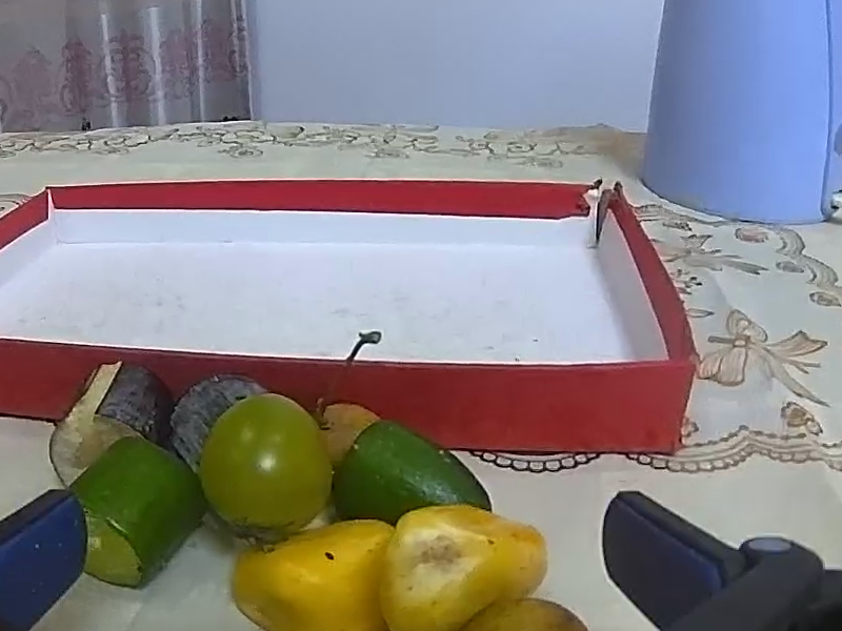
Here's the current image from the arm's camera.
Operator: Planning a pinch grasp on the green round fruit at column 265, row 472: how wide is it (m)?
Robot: 0.032 m.
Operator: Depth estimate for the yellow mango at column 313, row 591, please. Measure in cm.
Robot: 17.3 cm.
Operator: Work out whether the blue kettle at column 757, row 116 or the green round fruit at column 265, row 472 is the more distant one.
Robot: The blue kettle.
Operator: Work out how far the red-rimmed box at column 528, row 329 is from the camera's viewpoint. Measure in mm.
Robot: 330 mm.
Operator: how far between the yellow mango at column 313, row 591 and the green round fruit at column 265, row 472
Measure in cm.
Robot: 3.1 cm.
